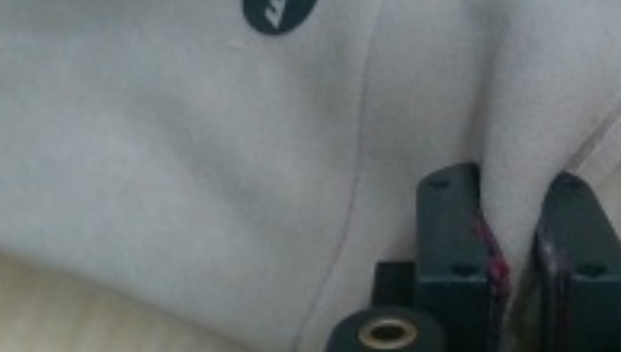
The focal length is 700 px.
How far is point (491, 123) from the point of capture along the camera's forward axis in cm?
10.4

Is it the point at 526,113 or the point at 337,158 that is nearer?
the point at 526,113

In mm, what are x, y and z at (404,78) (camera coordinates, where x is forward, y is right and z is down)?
(120, 17, -17)

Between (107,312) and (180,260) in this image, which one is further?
(107,312)

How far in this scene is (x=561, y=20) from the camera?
10.5 centimetres

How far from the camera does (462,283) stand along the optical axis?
3.03 inches

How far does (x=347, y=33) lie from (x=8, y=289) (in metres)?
0.10

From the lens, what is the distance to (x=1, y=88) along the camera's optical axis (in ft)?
0.46

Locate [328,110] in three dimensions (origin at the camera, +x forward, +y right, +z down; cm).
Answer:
(12.7, 0.4, -1.2)

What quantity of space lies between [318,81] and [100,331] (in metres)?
0.08

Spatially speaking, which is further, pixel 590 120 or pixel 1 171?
pixel 1 171

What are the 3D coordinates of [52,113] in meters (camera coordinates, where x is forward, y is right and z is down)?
(0.139, -0.047, -0.011)

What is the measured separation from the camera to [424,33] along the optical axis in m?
0.12

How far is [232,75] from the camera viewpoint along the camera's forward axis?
0.457 feet

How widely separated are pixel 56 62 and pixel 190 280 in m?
0.05

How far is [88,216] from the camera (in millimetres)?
135

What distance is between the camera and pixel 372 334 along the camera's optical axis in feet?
0.24

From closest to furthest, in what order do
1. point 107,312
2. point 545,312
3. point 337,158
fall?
point 545,312 < point 337,158 < point 107,312

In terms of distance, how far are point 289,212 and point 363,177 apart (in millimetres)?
15

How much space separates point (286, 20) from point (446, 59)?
0.114 ft

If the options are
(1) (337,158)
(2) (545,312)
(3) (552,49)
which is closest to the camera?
(2) (545,312)

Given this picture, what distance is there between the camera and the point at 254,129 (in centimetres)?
13.5

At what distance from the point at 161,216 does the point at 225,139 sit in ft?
0.06
